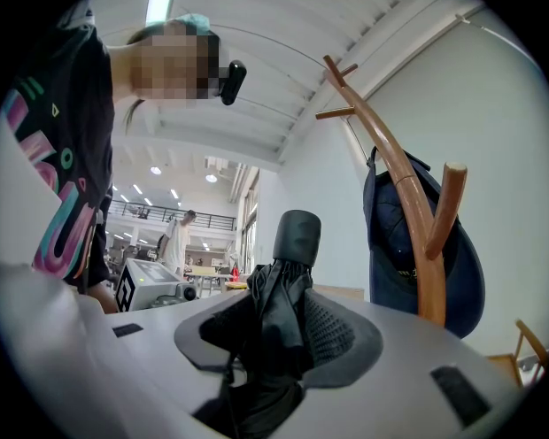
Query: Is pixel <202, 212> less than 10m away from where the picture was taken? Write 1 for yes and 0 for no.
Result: 1
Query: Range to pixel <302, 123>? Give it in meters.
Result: 1.48m
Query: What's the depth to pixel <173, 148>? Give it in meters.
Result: 1.62m
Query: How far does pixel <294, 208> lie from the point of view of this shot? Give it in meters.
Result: 1.66m
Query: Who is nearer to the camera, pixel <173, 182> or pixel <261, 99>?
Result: pixel <261, 99>
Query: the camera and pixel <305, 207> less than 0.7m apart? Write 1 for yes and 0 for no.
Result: 0
